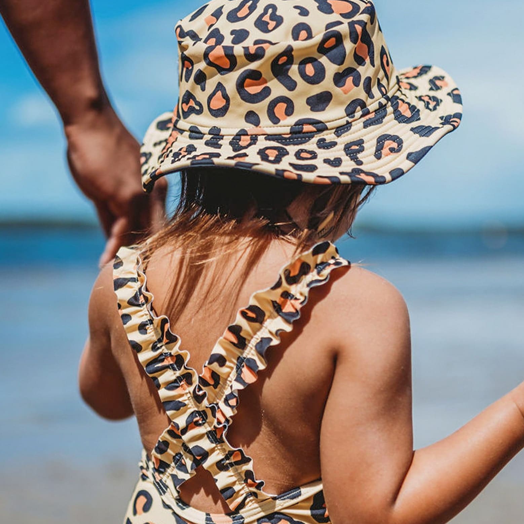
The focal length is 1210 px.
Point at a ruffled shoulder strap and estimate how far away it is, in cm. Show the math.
Position in the image: (217, 375)
Endpoints: (172, 493), (319, 242)
Size in pixels = √((319 - 172)² + (493 - 242)²) = 291 px
True size ≈ 23.9 cm
Distance from the camera = focal length · true size / size in pixels = 1210 · 23.9 / 291 = 99.4 cm
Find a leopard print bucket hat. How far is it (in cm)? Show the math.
Position in the image: (296, 90)
Endpoints: (180, 85), (460, 100)
Size in pixels = √((460 - 180)² + (100 - 85)²) = 280 px
True size ≈ 23.3 cm
Distance from the camera = focal length · true size / size in pixels = 1210 · 23.3 / 280 = 100.7 cm
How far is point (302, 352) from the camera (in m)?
0.95
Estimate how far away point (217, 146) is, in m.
1.00
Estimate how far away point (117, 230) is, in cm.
116.3
